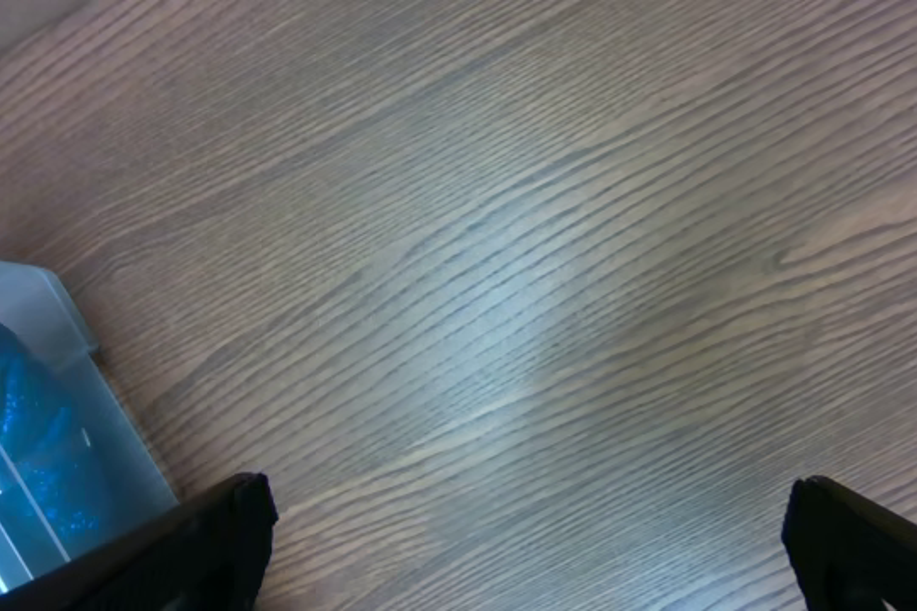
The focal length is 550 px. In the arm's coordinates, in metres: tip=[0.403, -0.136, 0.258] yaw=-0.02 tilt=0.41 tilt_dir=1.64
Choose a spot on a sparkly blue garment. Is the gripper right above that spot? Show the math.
Sparkly blue garment: pixel (45, 442)
Going straight down, the gripper lands at: (546, 348)
Error right in the picture ~ -0.291 m
Error up in the picture ~ -0.052 m
Picture right, in the arm's axes = (cos(yaw), sin(yaw)) = (cos(-0.02), sin(-0.02)) = (1.000, -0.020)
Picture up, in the arm's axes = (-sin(yaw), cos(yaw)) = (0.020, 1.000)
Move = error right * picture right + error up * picture up = -0.291 * (1.000, -0.020) + (-0.052) * (0.020, 1.000) = (-0.292, -0.046) m
Goal = tip + move = (0.403, -0.136) + (-0.292, -0.046) = (0.111, -0.182) m
Length of the move = sqrt((-0.292)**2 + (-0.046)**2) = 0.296 m
Lined up (within 0.02 m)? 0.296 >= 0.02, so no
